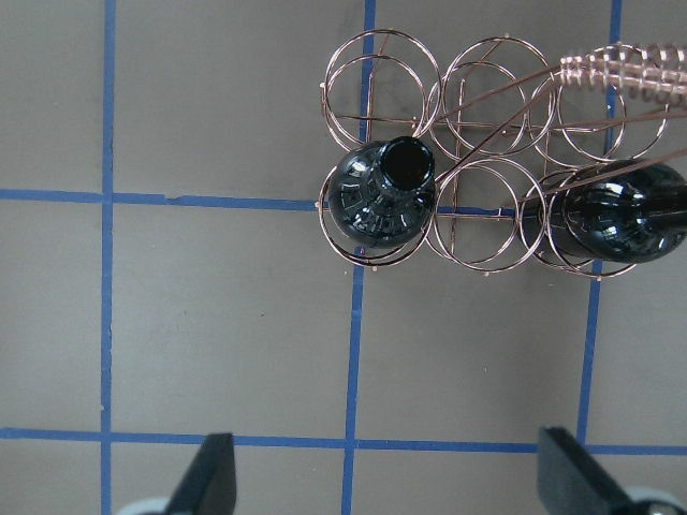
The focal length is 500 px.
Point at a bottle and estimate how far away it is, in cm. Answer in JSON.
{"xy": [394, 163], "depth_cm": 22.9}
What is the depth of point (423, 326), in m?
0.496
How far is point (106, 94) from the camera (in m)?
0.467
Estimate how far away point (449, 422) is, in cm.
50.5
